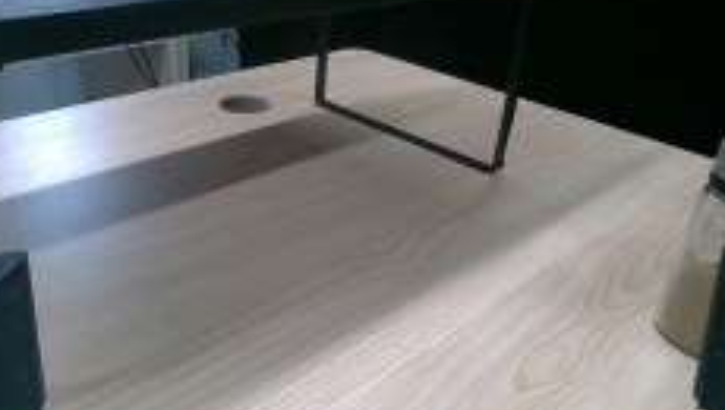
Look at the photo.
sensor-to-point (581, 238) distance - 0.617 meters.
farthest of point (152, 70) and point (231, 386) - Point (152, 70).
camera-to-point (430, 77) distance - 1.031 meters.
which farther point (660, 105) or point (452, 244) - Point (660, 105).
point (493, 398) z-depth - 0.414 meters.
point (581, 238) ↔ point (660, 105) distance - 0.606 meters.
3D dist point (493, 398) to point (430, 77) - 0.687 meters.
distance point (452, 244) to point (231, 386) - 0.250 meters.
